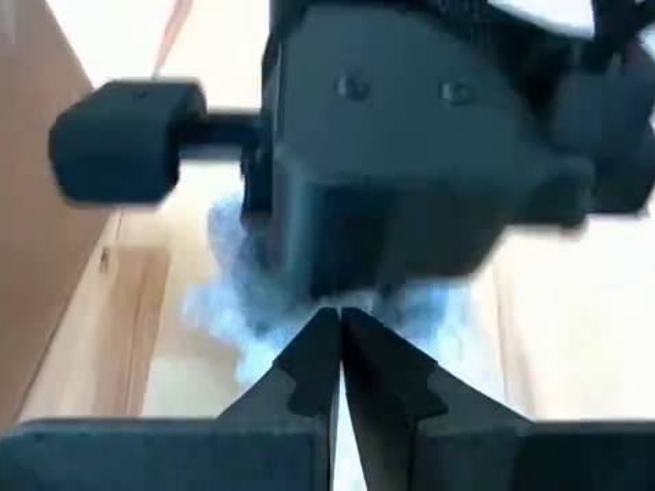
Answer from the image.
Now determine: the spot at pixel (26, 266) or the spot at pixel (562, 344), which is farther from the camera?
the spot at pixel (562, 344)

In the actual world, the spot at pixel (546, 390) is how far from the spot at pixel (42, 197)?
299 millimeters

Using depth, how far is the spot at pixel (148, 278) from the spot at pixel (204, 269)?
36 millimeters

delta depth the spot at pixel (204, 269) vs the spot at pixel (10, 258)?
75 millimeters

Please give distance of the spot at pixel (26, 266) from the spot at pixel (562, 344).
308 millimeters

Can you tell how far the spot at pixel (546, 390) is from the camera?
260 millimeters

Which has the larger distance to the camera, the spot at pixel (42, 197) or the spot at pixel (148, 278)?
the spot at pixel (148, 278)

